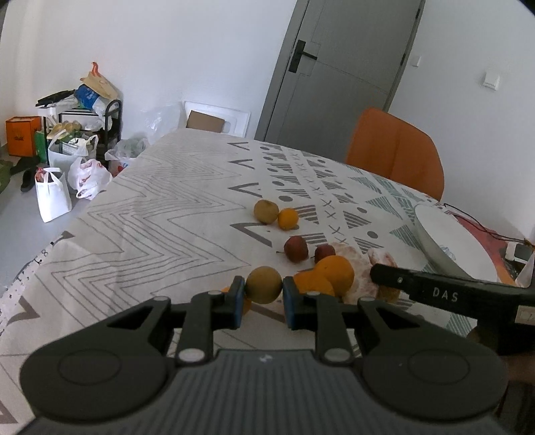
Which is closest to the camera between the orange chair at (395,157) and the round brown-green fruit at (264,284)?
The round brown-green fruit
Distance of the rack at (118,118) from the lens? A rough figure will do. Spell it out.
One hundred forty-five centimetres
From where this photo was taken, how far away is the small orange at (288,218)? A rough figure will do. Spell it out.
Twenty-eight centimetres
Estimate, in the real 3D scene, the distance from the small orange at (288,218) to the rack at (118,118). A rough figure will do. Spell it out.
One hundred seventy-seven centimetres
